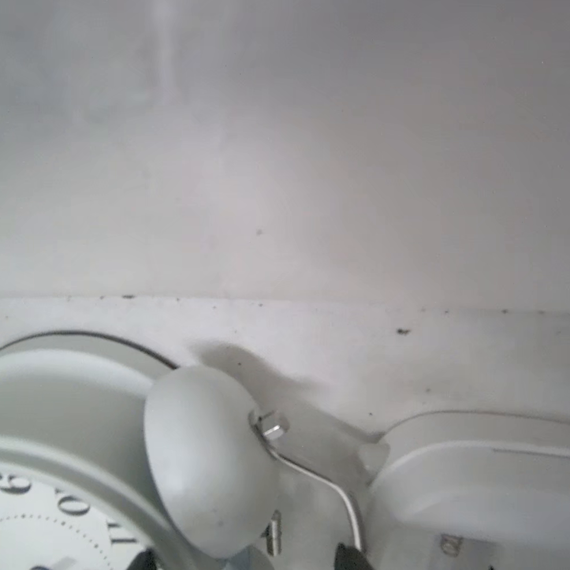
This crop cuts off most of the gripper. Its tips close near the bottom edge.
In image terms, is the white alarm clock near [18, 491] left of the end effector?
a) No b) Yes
b

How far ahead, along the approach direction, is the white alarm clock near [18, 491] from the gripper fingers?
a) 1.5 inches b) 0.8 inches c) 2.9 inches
b

